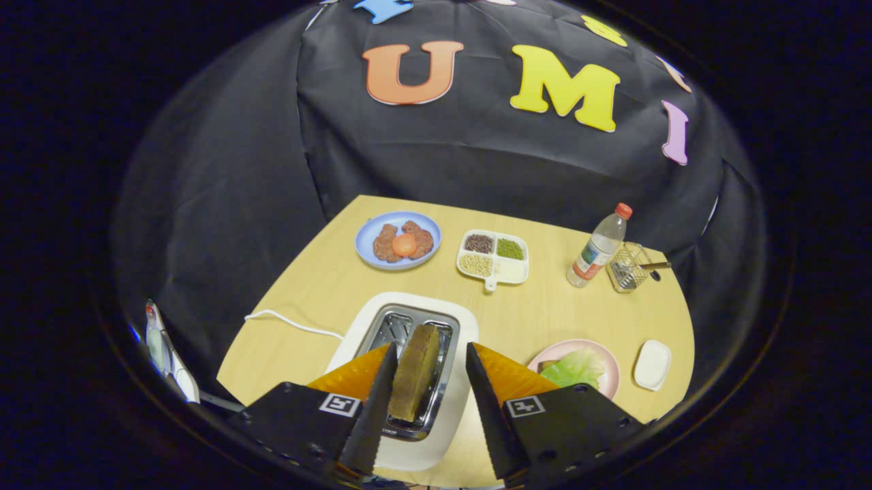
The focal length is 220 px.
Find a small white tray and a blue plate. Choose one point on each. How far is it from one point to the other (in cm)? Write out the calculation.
Small white tray: pixel (509, 269), depth ≈ 45.7 cm
Blue plate: pixel (395, 218), depth ≈ 56.4 cm
Difference in the image plane ≈ 30.4 cm
Depth difference = 56.4 − 45.7 = 10.7 cm
Straight-line distance = √(difference in the image plane² + depth difference²) = √(30.4² + 10.7²) = 32.2 cm
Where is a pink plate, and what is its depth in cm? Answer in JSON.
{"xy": [552, 354], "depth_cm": 29.6}
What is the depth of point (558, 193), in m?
0.652
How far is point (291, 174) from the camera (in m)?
0.607
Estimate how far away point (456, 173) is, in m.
0.681
